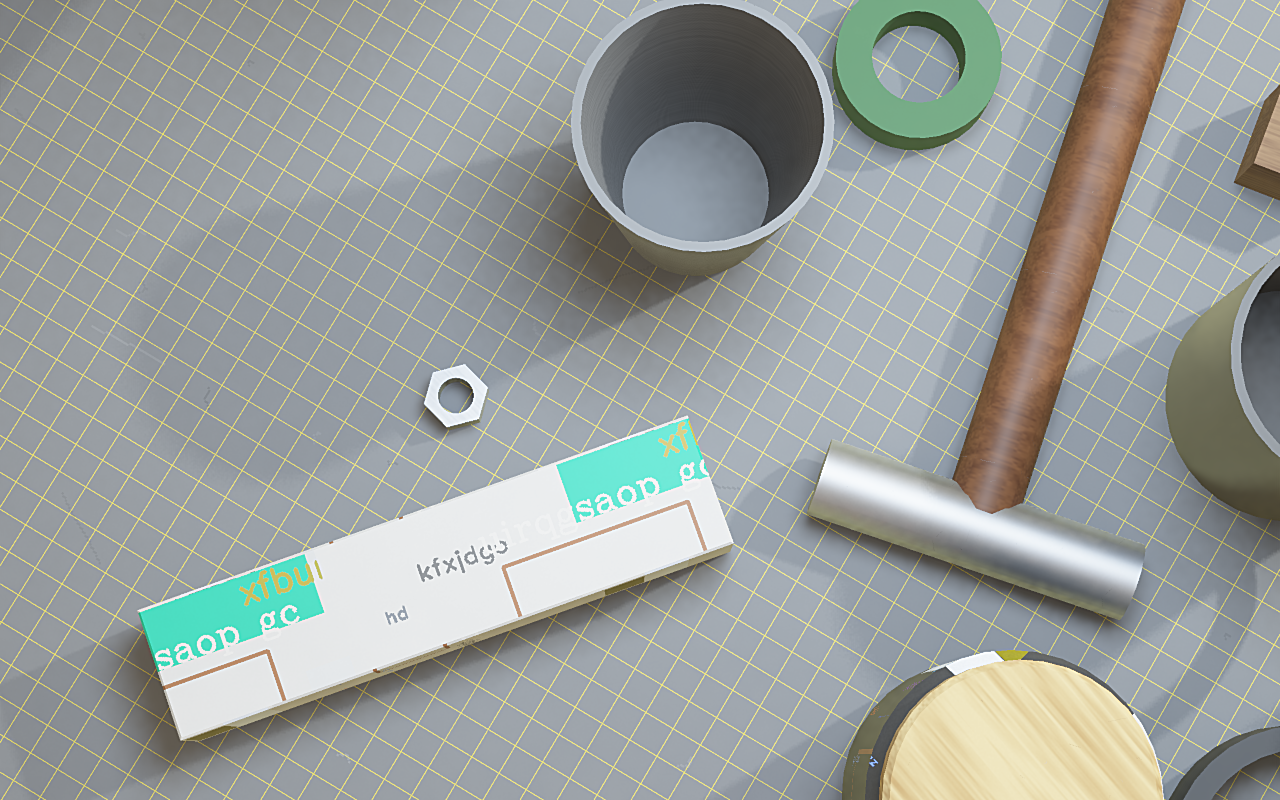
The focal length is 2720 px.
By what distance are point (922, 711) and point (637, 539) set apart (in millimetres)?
130

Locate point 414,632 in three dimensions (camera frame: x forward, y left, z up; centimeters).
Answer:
(88.4, 7.3, -7.5)

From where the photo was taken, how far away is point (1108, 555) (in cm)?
90.0

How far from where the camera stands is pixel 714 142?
0.940 m

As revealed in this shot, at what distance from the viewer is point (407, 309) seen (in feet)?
3.072

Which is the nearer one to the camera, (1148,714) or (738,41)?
(738,41)

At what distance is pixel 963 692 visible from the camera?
0.800 m

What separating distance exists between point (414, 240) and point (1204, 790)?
324 mm

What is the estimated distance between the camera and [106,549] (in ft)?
3.037

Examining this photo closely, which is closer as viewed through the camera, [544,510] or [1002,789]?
[1002,789]

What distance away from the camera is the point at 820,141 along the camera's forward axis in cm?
83.7

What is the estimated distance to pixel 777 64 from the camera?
2.822ft

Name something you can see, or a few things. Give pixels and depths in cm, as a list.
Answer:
- cup (701, 130): 94.1 cm
- hammer (1030, 363): 90.8 cm

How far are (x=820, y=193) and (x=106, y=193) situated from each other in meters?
0.247

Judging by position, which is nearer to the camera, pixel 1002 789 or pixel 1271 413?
pixel 1002 789

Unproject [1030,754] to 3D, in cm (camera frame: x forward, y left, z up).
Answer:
(79.8, -11.4, -10.4)

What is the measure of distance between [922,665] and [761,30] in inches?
8.87

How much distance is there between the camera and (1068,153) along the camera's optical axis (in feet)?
3.028
